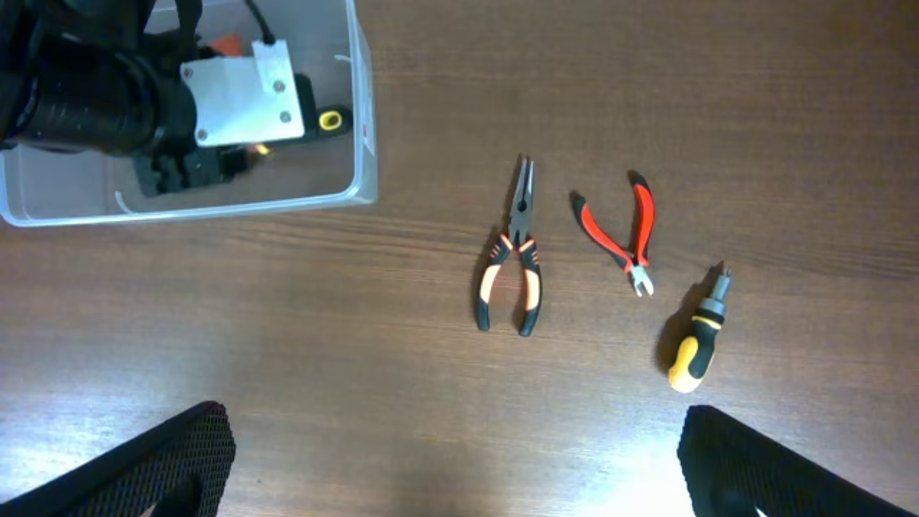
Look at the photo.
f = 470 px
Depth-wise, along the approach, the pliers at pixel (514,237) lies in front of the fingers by 33.9cm.
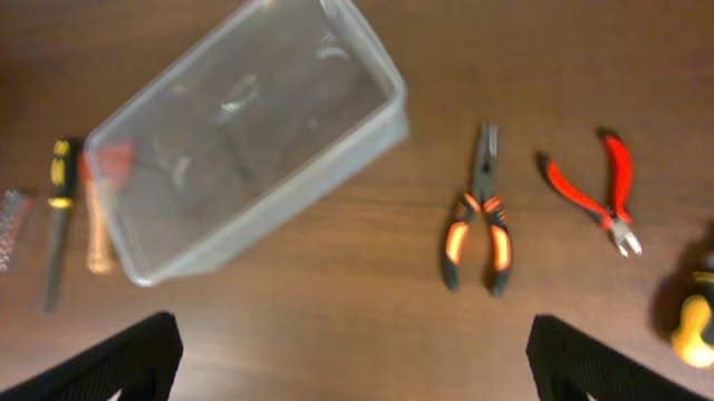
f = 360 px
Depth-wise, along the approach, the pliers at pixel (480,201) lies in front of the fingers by 24.9cm.
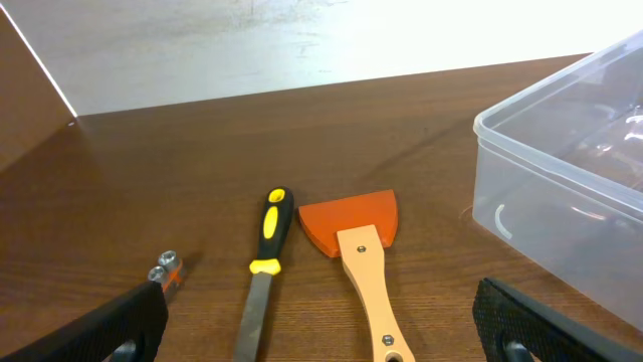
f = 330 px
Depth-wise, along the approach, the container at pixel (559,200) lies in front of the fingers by 11.0cm.
